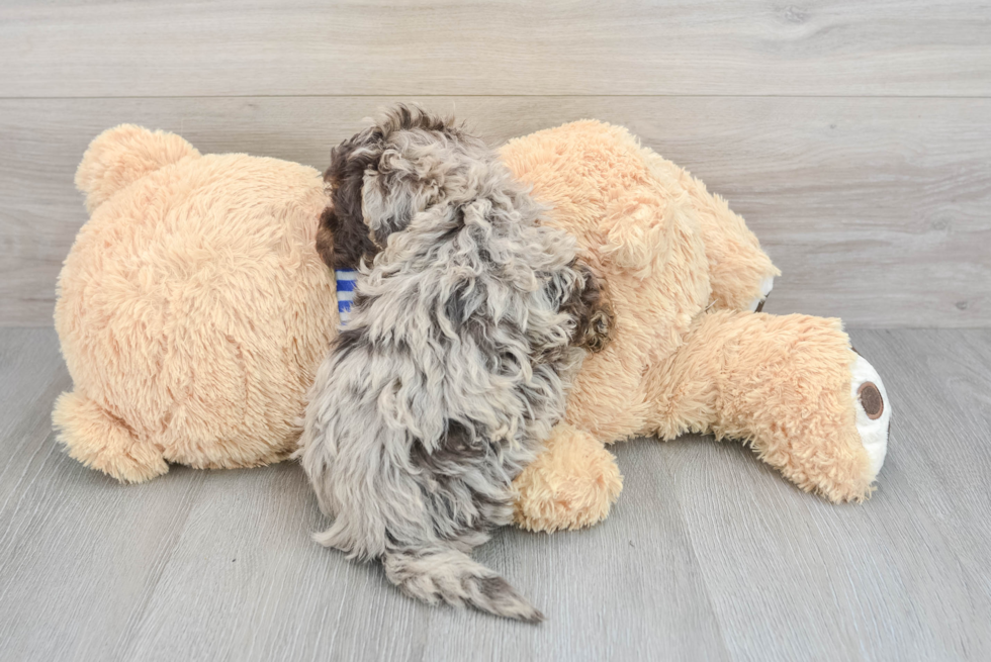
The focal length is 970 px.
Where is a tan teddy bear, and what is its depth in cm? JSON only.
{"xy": [266, 315], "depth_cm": 64.5}
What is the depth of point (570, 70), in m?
0.755
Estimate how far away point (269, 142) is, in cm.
77.9
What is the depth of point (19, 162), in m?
0.796
